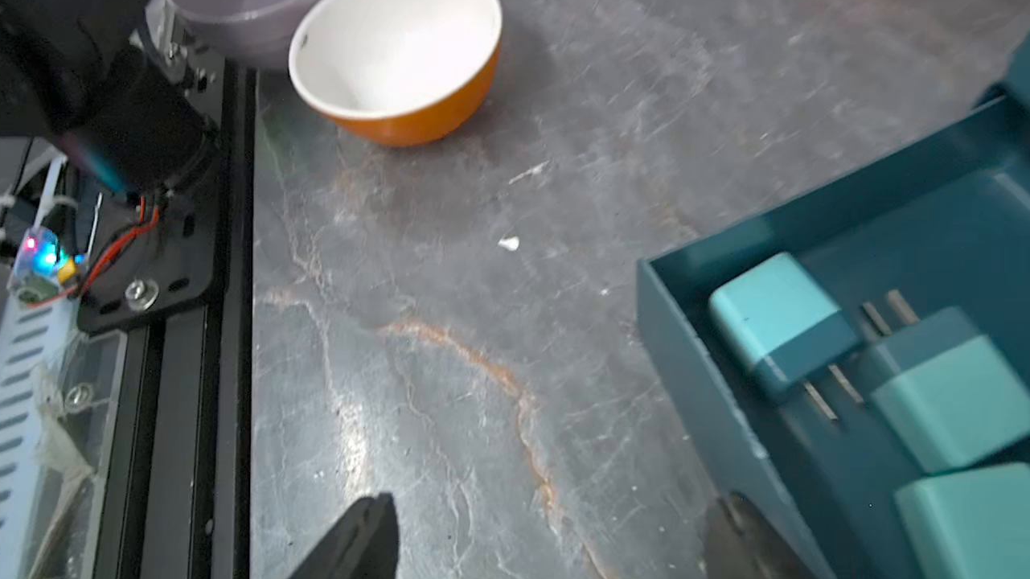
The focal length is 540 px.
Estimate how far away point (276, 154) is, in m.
0.333
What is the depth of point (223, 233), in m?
0.300
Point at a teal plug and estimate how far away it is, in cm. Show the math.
Pixel: (784, 326)
Opposite edges: (734, 355), (825, 292)
Span in pixels = √((825 - 734)² + (355 - 292)²) = 111 px
Physical span ≈ 4.3 cm
Depth = focal length × physical span / span in pixels = 540 × 4.3 / 111 = 20.9 cm
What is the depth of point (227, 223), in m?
0.306
